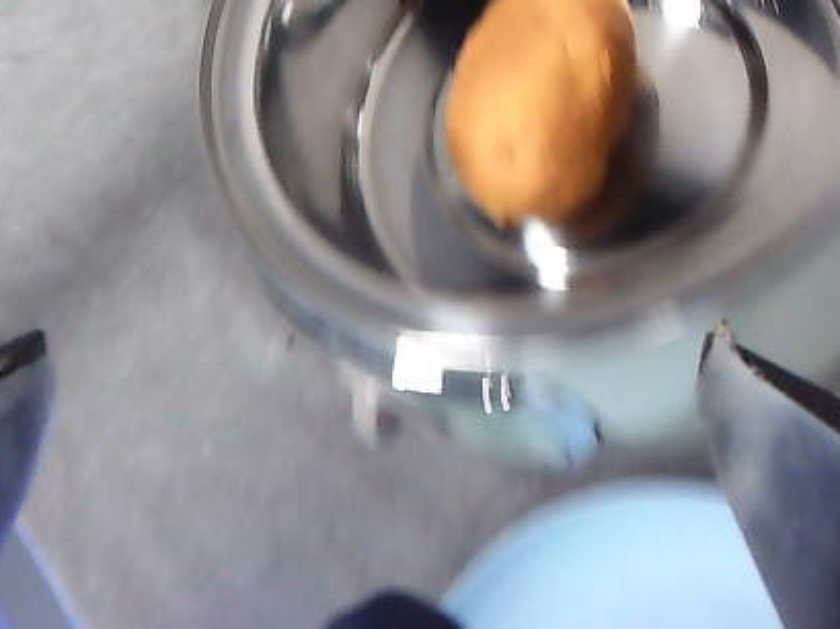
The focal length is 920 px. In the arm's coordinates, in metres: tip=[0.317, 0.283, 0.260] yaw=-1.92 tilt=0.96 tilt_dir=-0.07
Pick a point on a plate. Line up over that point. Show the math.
Plate: pixel (631, 593)
Spot straight below the gripper: (622, 577)
Error right in the picture ≈ 0.002 m
Error up in the picture ≈ -0.005 m
Picture right, in the arm's axes = (cos(yaw), sin(yaw)) = (cos(-1.92), sin(-1.92)) = (-0.342, -0.940)
Picture up, in the arm's axes = (-sin(yaw), cos(yaw)) = (0.940, -0.342)
Move = error right · picture right + error up · picture up = 0.002 · (-0.342, -0.940) + (-0.005) · (0.940, -0.342) = (-0.005, 0.000) m
Goal = tip + move = (0.317, 0.283) + (-0.005, 0.000) = (0.312, 0.283) m
Distance to move = √((-0.005)² + 0.000²) = 0.005 m
Lined up before the move (within 0.02 m)? 0.005 < 0.02, so yes
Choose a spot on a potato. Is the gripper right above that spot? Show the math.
Potato: pixel (539, 91)
Spot straight below the gripper: (622, 577)
Error right in the picture ≈ 0.005 m, ignoring height (the point only appears left of the landing spot because of the viewpoint)
Error up in the picture ≈ 0.134 m
Picture right, in the arm's axes = (cos(yaw), sin(yaw)) = (cos(-1.92), sin(-1.92)) = (-0.342, -0.940)
Picture up, in the arm's axes = (-sin(yaw), cos(yaw)) = (0.940, -0.342)
Move = error right · picture right + error up · picture up = 0.005 · (-0.342, -0.940) + 0.134 · (0.940, -0.342) = (0.124, -0.051) m
Goal = tip + move = (0.317, 0.283) + (0.124, -0.051) = (0.441, 0.232) m
Distance to move = √(0.124² + (-0.051)²) = 0.134 m
Lined up (within 0.02 m)? 0.134 ≥ 0.02, so no
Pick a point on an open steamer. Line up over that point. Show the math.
Open steamer: pixel (325, 284)
Spot straight below the gripper: (622, 577)
Error right in the picture ≈ -0.061 m
Error up in the picture ≈ 0.067 m
Picture right, in the arm's axes = (cos(yaw), sin(yaw)) = (cos(-1.92), sin(-1.92)) = (-0.342, -0.940)
Picture up, in the arm's axes = (-sin(yaw), cos(yaw)) = (0.940, -0.342)
Move = error right · picture right + error up · picture up = -0.061 · (-0.342, -0.940) + 0.067 · (0.940, -0.342) = (0.084, 0.034) m
Goal = tip + move = (0.317, 0.283) + (0.084, 0.034) = (0.401, 0.317) m
Distance to move = √(0.084² + 0.034²) = 0.091 m
Lined up before the move (within 0.02 m)? 0.091 ≥ 0.02, so no
